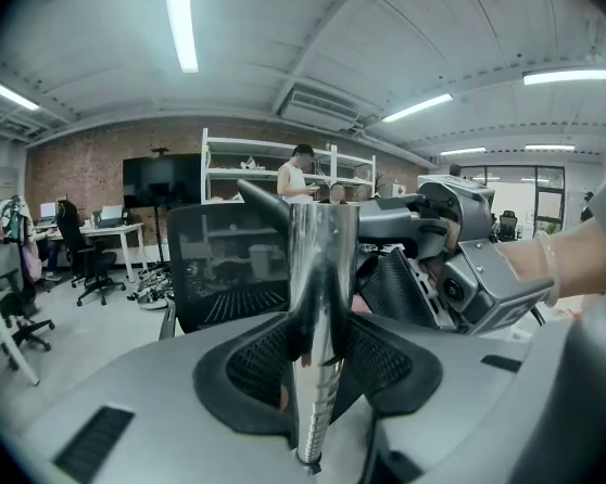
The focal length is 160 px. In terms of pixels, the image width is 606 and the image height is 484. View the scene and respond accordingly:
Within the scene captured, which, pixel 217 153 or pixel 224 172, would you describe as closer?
pixel 224 172

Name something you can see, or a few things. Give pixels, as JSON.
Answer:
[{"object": "wand", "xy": [317, 317]}]

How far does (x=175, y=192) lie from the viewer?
82.92 inches

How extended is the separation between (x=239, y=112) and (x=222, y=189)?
148.3 centimetres

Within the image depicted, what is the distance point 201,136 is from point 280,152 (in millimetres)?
1484

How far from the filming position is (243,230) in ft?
2.219

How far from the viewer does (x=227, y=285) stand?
0.608 meters

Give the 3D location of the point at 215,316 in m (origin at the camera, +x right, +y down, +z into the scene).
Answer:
(-0.329, 0.280, 0.563)

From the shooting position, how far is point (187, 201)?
2.221m

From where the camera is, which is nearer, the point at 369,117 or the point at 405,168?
the point at 369,117

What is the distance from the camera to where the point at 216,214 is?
627 millimetres

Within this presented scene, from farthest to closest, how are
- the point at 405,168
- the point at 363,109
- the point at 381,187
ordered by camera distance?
the point at 405,168 > the point at 381,187 > the point at 363,109

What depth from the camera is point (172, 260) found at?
0.506 m

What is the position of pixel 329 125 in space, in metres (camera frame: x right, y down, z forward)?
(0.533, -2.484, 3.010)

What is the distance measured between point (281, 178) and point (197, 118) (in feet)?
7.476

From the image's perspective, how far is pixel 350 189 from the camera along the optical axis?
3979 mm

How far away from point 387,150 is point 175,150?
5120mm

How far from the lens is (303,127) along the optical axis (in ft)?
9.933
